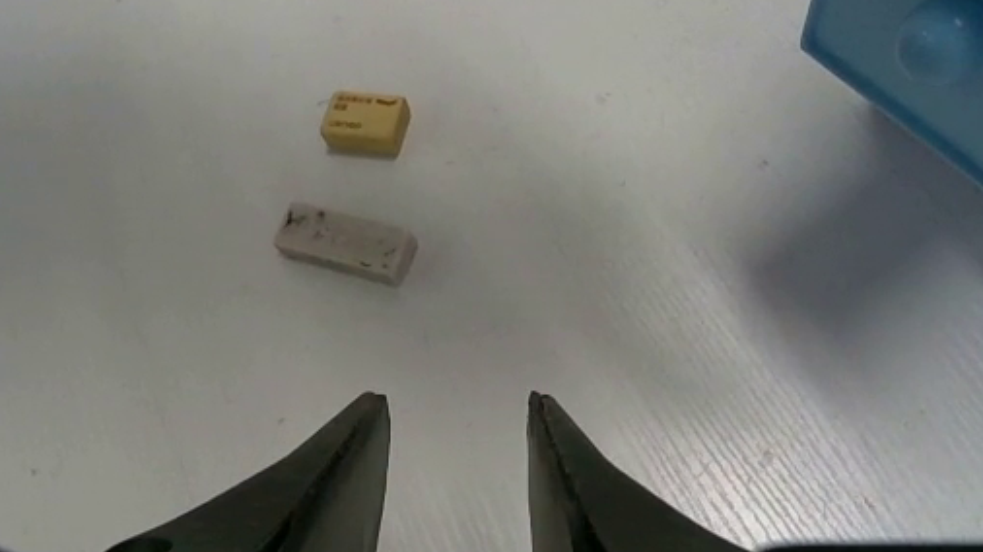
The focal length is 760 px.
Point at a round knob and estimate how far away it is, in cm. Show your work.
Pixel: (947, 39)
Edge pixels: (923, 5), (968, 73)
Apparent size = sqrt((968 - 923)**2 + (73 - 5)**2) = 82 px
True size ~ 1.7 cm
Distance = focal length * true size / apparent size = 760 * 1.7 / 82 = 15.8 cm
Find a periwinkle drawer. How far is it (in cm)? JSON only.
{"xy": [960, 4], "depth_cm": 15.6}
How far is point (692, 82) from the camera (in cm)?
30.8
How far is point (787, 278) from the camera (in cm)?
27.0
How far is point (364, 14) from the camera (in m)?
0.353
